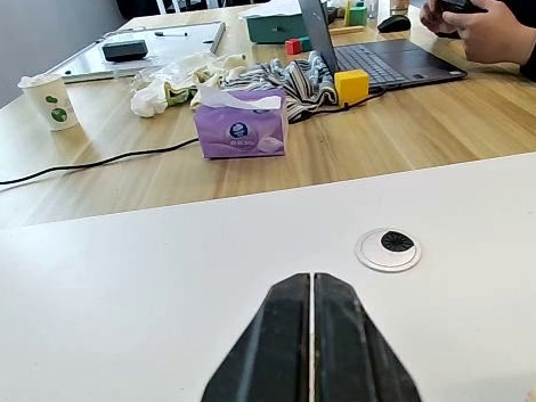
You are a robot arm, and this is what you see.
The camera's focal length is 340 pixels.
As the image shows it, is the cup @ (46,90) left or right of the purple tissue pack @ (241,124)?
left
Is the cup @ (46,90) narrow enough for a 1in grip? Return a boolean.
False
